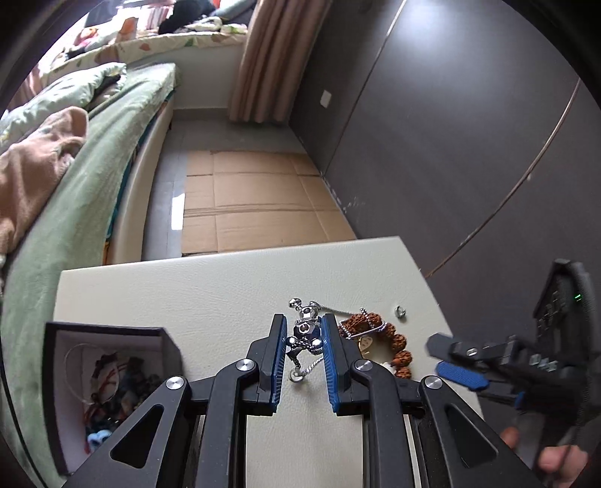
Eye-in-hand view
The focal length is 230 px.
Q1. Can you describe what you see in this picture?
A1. My gripper is holding a small shiny metal object over a pale tabletop with a brown beaded item and an open box on it, in a bedroom with a bed to the left.

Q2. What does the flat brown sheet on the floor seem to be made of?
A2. Cardboard

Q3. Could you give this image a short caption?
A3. A robot gripper grasps a little metallic trinket above a light-coloured table in a bedroom.

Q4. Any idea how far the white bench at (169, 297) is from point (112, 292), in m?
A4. approximately 0.063 metres

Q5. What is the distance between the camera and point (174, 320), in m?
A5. approximately 0.171 metres

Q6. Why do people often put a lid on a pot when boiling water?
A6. A lid keeps the heat in, so the water boils faster.

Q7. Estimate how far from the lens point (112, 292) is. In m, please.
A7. approximately 0.161 metres

